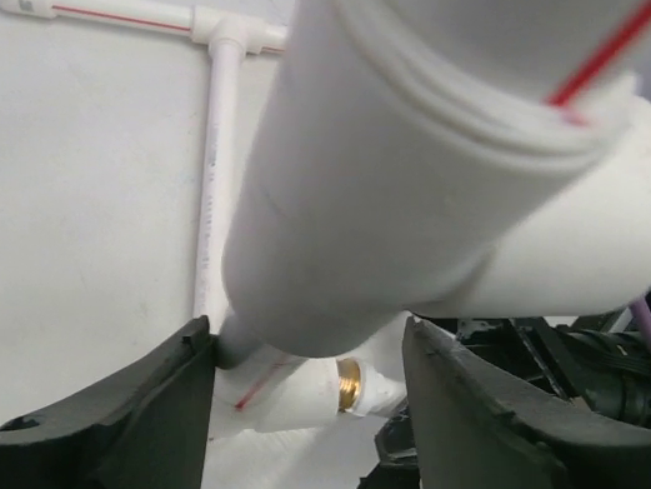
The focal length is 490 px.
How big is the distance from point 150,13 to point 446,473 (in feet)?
1.576

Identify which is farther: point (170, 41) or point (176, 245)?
point (170, 41)

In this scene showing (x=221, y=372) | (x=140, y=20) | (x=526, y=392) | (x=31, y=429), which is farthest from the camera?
(x=140, y=20)

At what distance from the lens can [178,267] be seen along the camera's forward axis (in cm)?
36.7

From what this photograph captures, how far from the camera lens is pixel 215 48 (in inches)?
18.28

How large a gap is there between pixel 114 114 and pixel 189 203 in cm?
10.2

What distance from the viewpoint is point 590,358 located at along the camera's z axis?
23.4 cm

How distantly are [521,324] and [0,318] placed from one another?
318 mm

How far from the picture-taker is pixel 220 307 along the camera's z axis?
0.359 m

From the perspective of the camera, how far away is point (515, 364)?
8.95 inches

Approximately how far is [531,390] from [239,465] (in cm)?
27.1

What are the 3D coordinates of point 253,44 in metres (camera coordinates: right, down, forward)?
(-0.071, -0.191, 0.484)

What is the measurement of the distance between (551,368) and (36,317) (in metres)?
0.313

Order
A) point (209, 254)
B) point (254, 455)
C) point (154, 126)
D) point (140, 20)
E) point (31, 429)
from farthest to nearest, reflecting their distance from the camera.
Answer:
point (140, 20), point (154, 126), point (209, 254), point (254, 455), point (31, 429)

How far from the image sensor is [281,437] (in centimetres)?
33.0

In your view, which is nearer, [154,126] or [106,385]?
[106,385]

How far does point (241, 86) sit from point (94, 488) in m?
0.443

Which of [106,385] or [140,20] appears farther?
[140,20]

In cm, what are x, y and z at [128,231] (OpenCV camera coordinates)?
(-14.9, -0.9, 36.7)

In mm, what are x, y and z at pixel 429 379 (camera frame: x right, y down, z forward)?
(26, 35, 125)

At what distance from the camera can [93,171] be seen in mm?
382

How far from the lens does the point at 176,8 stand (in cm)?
47.0

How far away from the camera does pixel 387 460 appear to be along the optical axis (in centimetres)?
19.1
